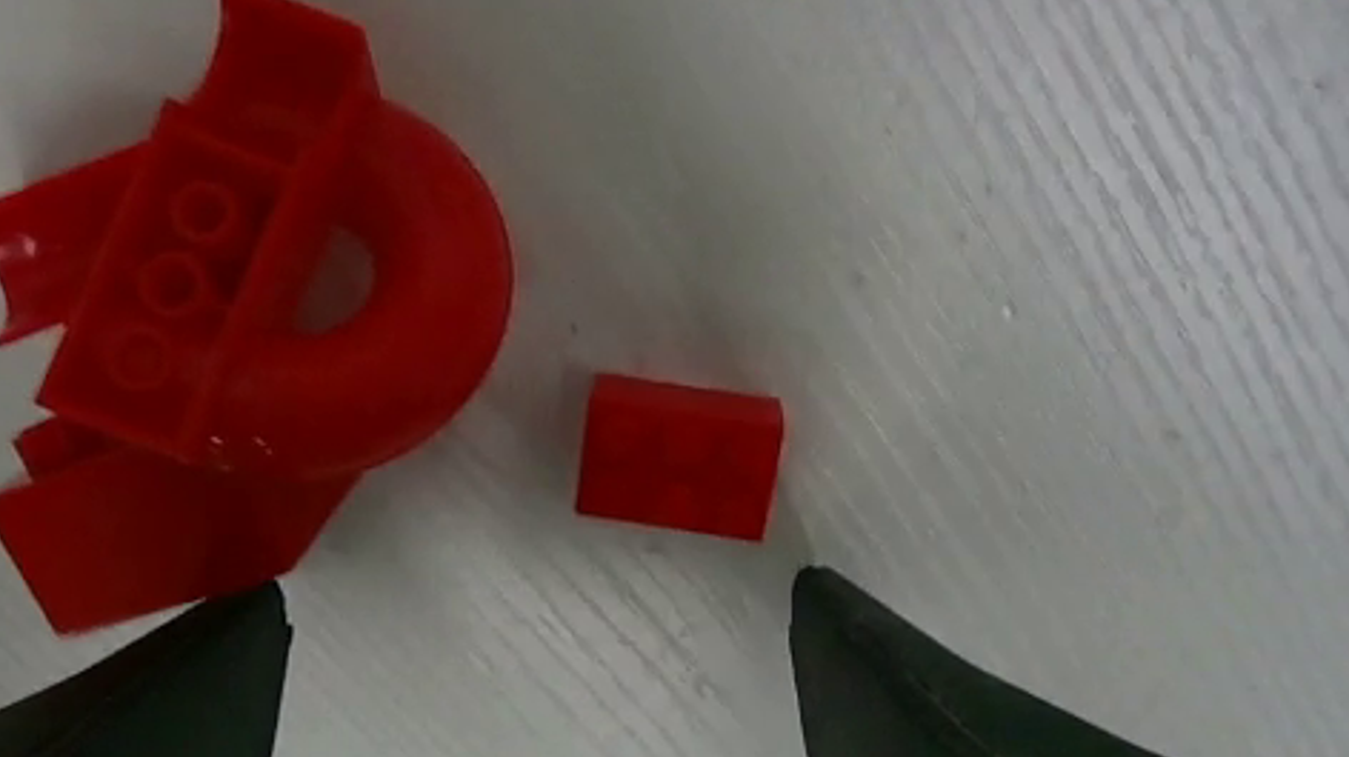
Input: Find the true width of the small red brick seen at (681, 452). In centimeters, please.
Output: About 2.4 cm.
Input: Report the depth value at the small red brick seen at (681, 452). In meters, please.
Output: The small red brick seen at (681, 452) sits about 0.135 m away.
